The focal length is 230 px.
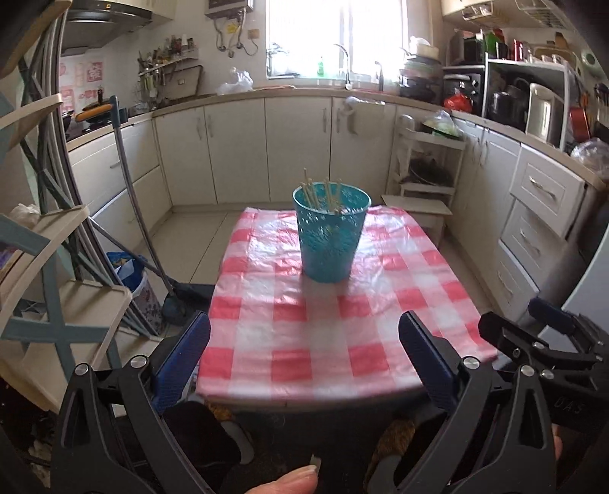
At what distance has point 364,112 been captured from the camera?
1.030 meters

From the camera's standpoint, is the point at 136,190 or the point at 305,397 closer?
the point at 305,397

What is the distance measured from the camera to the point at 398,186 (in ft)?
4.108

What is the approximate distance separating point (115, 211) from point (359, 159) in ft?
4.648

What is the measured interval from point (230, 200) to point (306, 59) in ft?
4.132

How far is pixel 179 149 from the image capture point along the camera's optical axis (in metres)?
1.273

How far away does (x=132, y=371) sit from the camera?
0.057 m

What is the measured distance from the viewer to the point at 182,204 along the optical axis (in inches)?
60.07

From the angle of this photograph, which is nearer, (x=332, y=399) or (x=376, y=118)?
(x=332, y=399)

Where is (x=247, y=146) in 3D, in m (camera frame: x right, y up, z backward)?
(-0.330, 0.602, -1.286)

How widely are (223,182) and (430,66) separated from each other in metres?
1.650

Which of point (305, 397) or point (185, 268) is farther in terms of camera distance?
point (185, 268)

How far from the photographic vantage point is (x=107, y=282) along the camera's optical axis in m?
0.312

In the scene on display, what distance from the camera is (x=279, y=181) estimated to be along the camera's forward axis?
1.428 meters

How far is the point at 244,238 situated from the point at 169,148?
1190 mm

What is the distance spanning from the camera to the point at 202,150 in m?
1.289

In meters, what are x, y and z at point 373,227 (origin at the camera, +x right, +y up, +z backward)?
(0.190, 0.053, -0.610)

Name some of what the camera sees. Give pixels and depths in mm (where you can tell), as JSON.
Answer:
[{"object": "shelf rack", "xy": [42, 236]}, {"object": "blue bin", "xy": [129, 270], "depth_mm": 573}, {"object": "mop", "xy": [129, 182], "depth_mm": 467}, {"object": "white cart", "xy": [434, 138], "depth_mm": 956}, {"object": "teal perforated holder", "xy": [330, 236], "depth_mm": 381}, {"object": "red-and-white checked cloth", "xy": [327, 334], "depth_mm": 357}]
